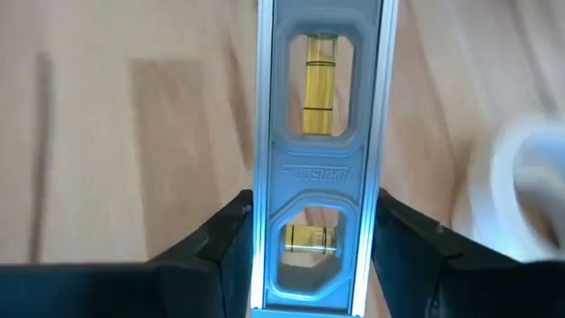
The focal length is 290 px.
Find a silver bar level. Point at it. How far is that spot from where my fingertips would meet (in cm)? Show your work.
Where the fingertips would meet: pixel (309, 205), depth: about 10.9 cm
Silver bar level: pixel (322, 132), depth: about 8.9 cm
Ahead = object depth - fingertip depth = 8.9 - 10.9 = -2.0 cm
Right of the fingertips: about 0.2 cm
Down from the fingertips: about -2.6 cm
Distance = sqrt(ahead^2 + right^2 + down^2) = sqrt((-2.0)^2 + 0.2^2 + (-2.6)^2) = 3.3 cm
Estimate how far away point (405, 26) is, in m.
0.238
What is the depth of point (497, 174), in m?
0.180
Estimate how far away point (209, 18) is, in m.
0.198
